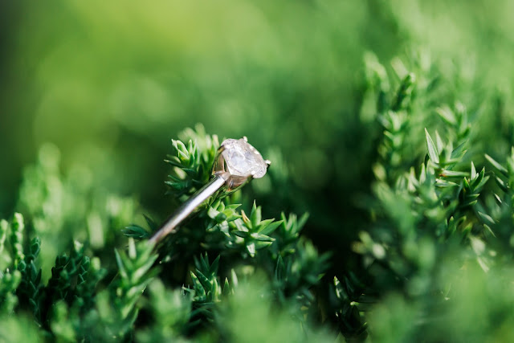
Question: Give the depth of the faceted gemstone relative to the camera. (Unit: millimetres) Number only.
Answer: 83

